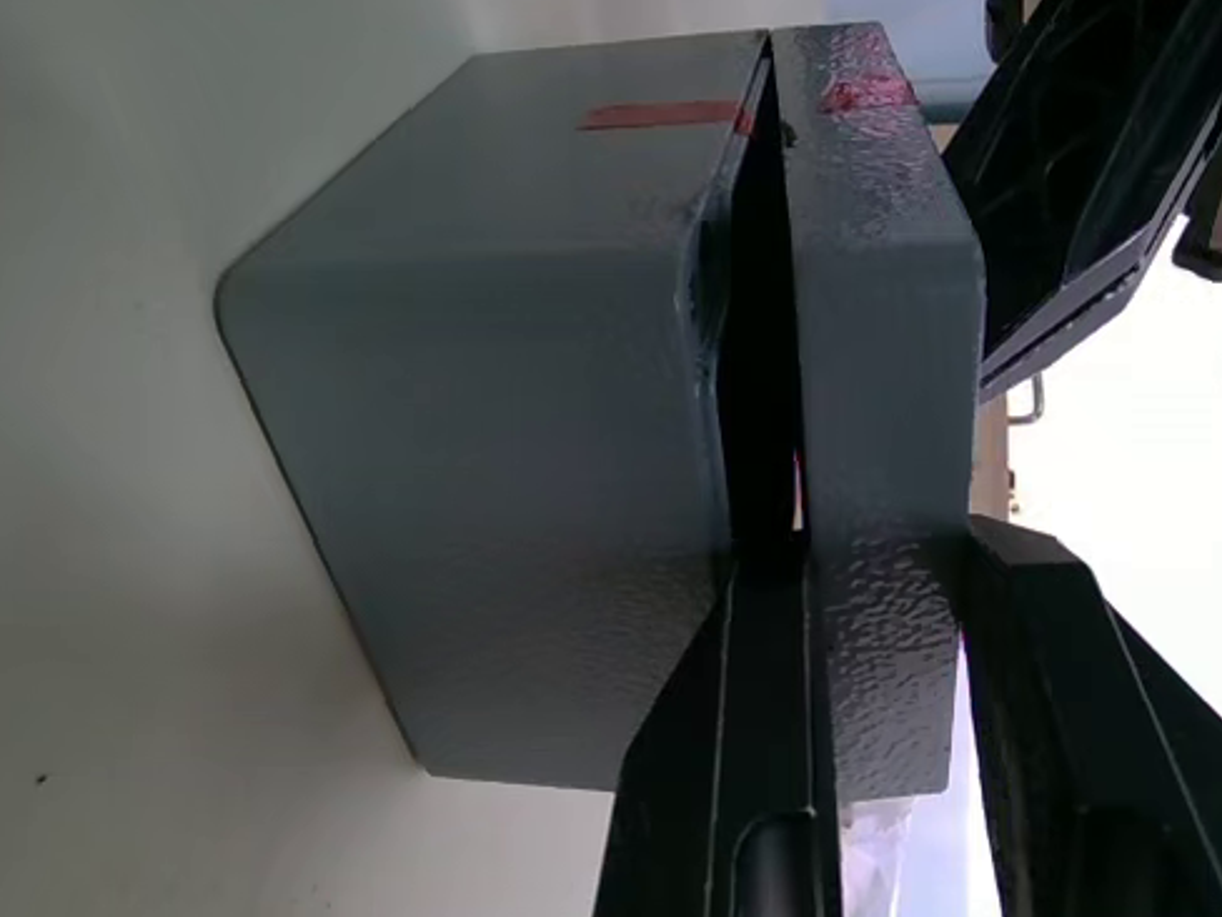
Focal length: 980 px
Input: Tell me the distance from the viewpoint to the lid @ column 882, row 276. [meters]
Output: 0.079 m or so.
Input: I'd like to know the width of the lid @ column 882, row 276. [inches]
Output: Close to 0.6 in.
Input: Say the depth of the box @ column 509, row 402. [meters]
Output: Roughly 0.084 m from the viewpoint.
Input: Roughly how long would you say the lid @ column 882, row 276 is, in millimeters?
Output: Looks like 103 mm.
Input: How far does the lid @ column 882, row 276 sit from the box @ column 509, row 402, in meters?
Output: Straight line: 0.033 m.
